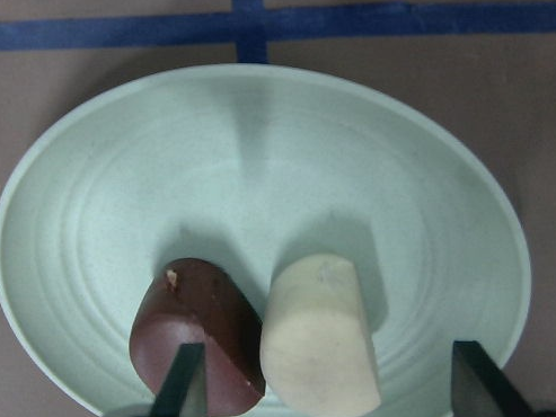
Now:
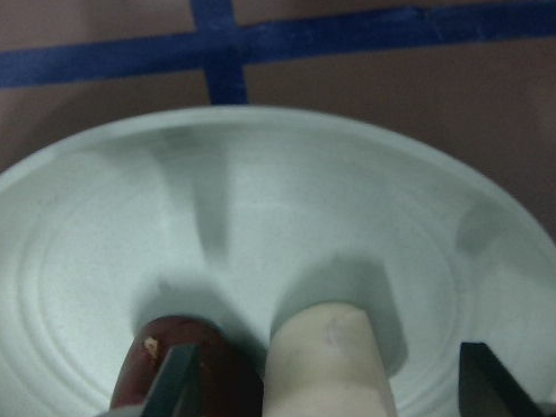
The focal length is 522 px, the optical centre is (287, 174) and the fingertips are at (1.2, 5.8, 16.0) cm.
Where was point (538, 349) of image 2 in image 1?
[496, 305]
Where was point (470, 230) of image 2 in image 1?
[445, 194]
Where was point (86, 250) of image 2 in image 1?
[122, 194]
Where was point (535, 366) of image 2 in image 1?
[492, 323]
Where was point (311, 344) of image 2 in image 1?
[306, 282]
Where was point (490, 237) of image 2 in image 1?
[461, 202]
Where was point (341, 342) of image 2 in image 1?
[330, 280]
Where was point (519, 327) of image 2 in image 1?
[482, 285]
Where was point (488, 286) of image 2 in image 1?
[458, 249]
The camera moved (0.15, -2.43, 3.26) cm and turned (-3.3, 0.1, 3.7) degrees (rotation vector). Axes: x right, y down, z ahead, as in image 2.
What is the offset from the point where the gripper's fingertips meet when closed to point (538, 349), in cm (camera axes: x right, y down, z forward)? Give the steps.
Same point in image 1: (496, 305)
Lens distortion: small
Without the rotation = (496, 305) rotated by (3.3, -0.1, -3.7) degrees = (499, 260)
Shift in y = 260 - 349 = -89 px
Pixels from centre = 260 - 174 = 86 px
Depth = (focal length * move down - pixels from centre * move ahead) / shift = (522 * (-2.43) - 86 * 3.26) / (-89) = (-1268.46 - 280.36) / (-89) = -1548.82 / (-89) = 17.4 cm
Right of the camera = (x - centre x) * depth / focal length = (538 - 287) * 17.4 / 522 = 8.4 cm
Down from the camera = (y - centre y) * depth / focal length = (349 - 174) * 17.4 / 522 = 5.8 cm
Offset = (right, down, depth) - fingertips = (8.4, 5.8, 17.4) - (1.2, 5.8, 16.0) = (7.2, 0.0, 1.4) cm
Would closing now pinch that exact spot? no
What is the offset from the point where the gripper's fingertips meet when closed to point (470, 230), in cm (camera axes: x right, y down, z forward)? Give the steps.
Same point in image 1: (445, 194)
Lens distortion: small
Without the rotation = (445, 194) rotated by (3.3, -0.1, -3.7) degrees = (444, 154)
Shift in y = 154 - 230 = -76 px
Pixels from centre = 154 - 174 = -20 px
Depth = (focal length * move down - pixels from centre * move ahead) / shift = (522 * (-2.43) - (-20) * 3.26) / (-76) = (-1268.46 - (-65.2)) / (-76) = -1203.26 / (-76) = 15.8 cm
Right of the camera = (x - centre x) * depth / focal length = (470 - 287) * 15.8 / 522 = 5.5 cm
Down from the camera = (y - centre y) * depth / focal length = (230 - 174) * 15.8 / 522 = 1.7 cm
Offset = (right, down, depth) - fingertips = (5.5, 1.7, 15.8) - (1.2, 5.8, 16.0) = (4.3, -4.1, -0.2) cm
Would closing now pinch that exact spot? no
